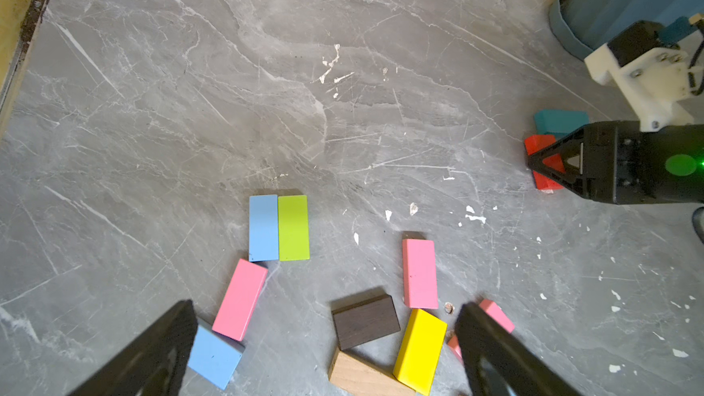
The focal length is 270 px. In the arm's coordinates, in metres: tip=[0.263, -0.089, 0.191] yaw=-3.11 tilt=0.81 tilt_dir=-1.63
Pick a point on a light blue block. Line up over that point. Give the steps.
Light blue block: at (264, 204)
Where the gripper would land: (304, 283)
Error right in the picture: about -0.043 m
Error up in the picture: about 0.071 m
Picture right, in the arm's axes = (cos(yaw), sin(yaw)) = (cos(-3.11), sin(-3.11)) = (-1.000, -0.032)
Picture up, in the arm's axes = (-sin(yaw), cos(yaw)) = (0.032, -1.000)
Move = error right * picture right + error up * picture up = -0.043 * (-1.000, -0.032) + 0.071 * (0.032, -1.000) = (0.045, -0.070) m
Target = tip + move = (0.263, -0.089) + (0.045, -0.070) = (0.308, -0.159) m
Distance to move = sqrt(0.045^2 + (-0.070)^2) = 0.083 m
Lined up before moving (within 0.02 m)? 0.083 >= 0.02, so no
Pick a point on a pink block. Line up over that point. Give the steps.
Pink block: at (234, 315)
Where the gripper would land: (304, 283)
Error right in the picture: about -0.064 m
Error up in the picture: about -0.023 m
Picture right, in the arm's axes = (cos(yaw), sin(yaw)) = (cos(-3.11), sin(-3.11)) = (-1.000, -0.032)
Picture up, in the arm's axes = (-sin(yaw), cos(yaw)) = (0.032, -1.000)
Move = error right * picture right + error up * picture up = -0.064 * (-1.000, -0.032) + (-0.023) * (0.032, -1.000) = (0.063, 0.025) m
Target = tip + move = (0.263, -0.089) + (0.063, 0.025) = (0.326, -0.064) m
Distance to move = sqrt(0.063^2 + 0.025^2) = 0.068 m
Lined up before moving (within 0.02 m)? 0.068 >= 0.02, so no
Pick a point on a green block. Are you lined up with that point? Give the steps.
Green block: at (293, 204)
Where the gripper would land: (304, 283)
Error right in the picture: about -0.013 m
Error up in the picture: about 0.071 m
Picture right, in the arm's axes = (cos(yaw), sin(yaw)) = (cos(-3.11), sin(-3.11)) = (-1.000, -0.032)
Picture up, in the arm's axes = (-sin(yaw), cos(yaw)) = (0.032, -1.000)
Move = error right * picture right + error up * picture up = -0.013 * (-1.000, -0.032) + 0.071 * (0.032, -1.000) = (0.015, -0.071) m
Target = tip + move = (0.263, -0.089) + (0.015, -0.071) = (0.278, -0.160) m
Distance to move = sqrt(0.015^2 + (-0.071)^2) = 0.073 m
Lined up (within 0.02 m)? 0.073 >= 0.02, so no
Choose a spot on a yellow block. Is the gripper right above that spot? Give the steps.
Yellow block: at (419, 350)
Where the gripper would land: (304, 283)
Error right in the picture: about 0.106 m
Error up in the picture: about -0.054 m
Picture right, in the arm's axes = (cos(yaw), sin(yaw)) = (cos(-3.11), sin(-3.11)) = (-1.000, -0.032)
Picture up, in the arm's axes = (-sin(yaw), cos(yaw)) = (0.032, -1.000)
Move = error right * picture right + error up * picture up = 0.106 * (-1.000, -0.032) + (-0.054) * (0.032, -1.000) = (-0.108, 0.051) m
Target = tip + move = (0.263, -0.089) + (-0.108, 0.051) = (0.155, -0.038) m
Distance to move = sqrt((-0.108)^2 + 0.051^2) = 0.119 m
Lined up (within 0.02 m)? 0.119 >= 0.02, so no
